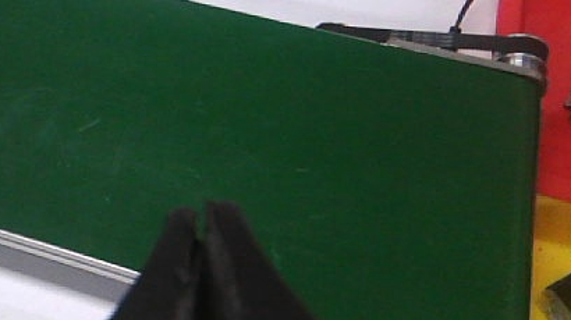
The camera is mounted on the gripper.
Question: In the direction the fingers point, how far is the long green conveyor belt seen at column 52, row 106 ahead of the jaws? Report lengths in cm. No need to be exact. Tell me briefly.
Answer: 21 centimeters from the fingertips.

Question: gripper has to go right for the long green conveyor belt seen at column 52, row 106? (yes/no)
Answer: no

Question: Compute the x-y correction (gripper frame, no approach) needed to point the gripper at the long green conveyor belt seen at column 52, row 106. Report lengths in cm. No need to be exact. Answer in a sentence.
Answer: Go 7 centimeters to the left and 6 centimeters down.

